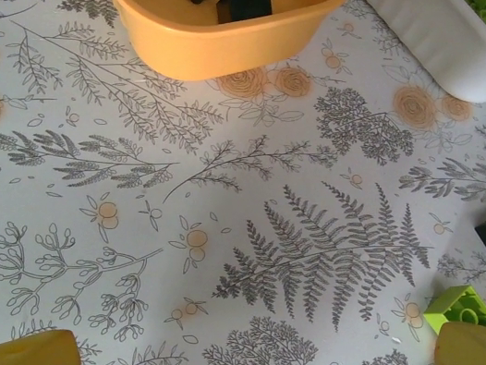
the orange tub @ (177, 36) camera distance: 19.7 cm
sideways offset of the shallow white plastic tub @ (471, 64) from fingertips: 16.4 cm right
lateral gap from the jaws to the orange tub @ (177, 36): 4.2 cm left
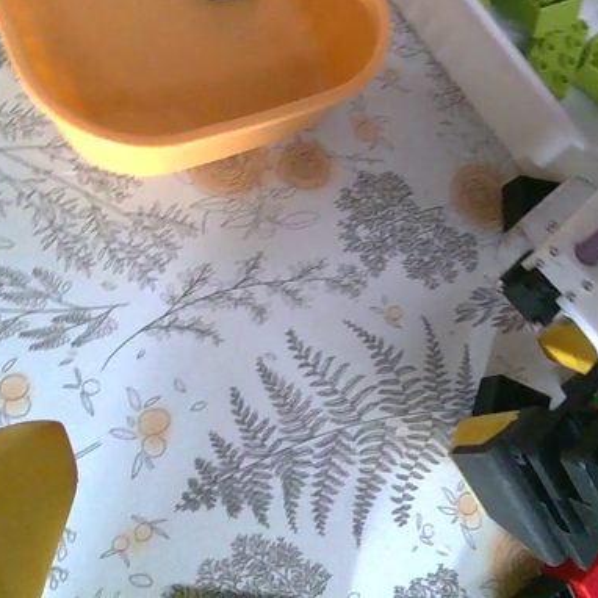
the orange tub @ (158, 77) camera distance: 30.6 cm
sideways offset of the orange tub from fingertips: 10.6 cm left
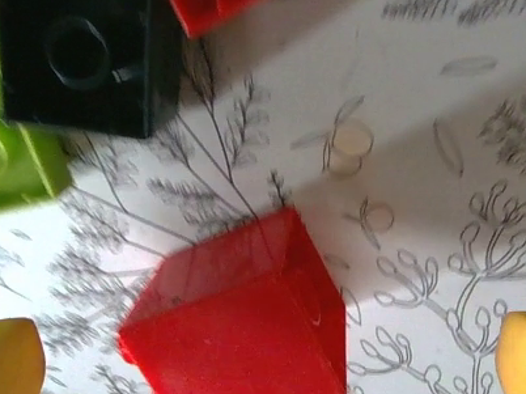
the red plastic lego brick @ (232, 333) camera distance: 10.1 cm
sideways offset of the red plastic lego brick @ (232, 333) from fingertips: 0.7 cm left
